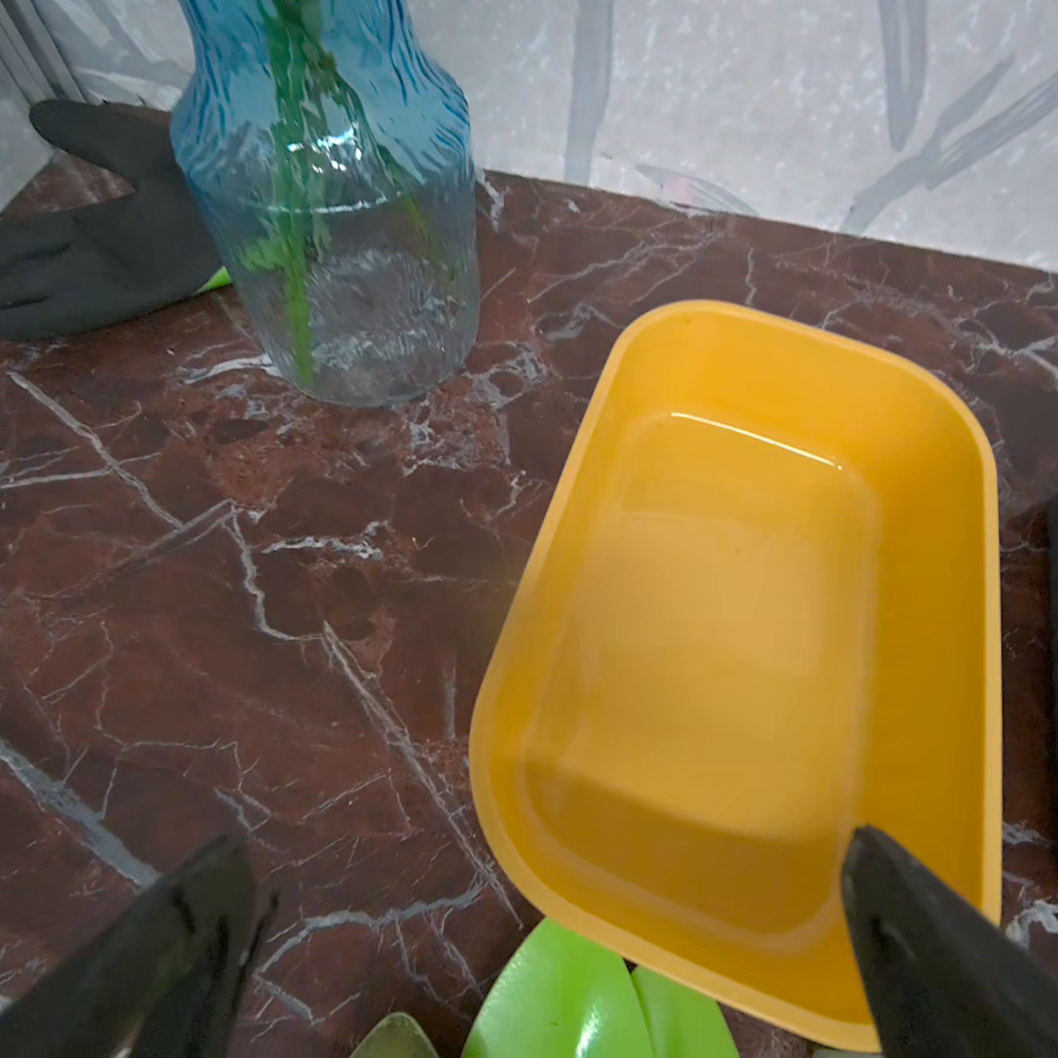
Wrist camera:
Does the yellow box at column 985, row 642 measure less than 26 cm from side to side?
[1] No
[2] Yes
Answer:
[2]
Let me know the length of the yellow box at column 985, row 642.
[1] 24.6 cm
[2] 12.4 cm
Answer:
[1]
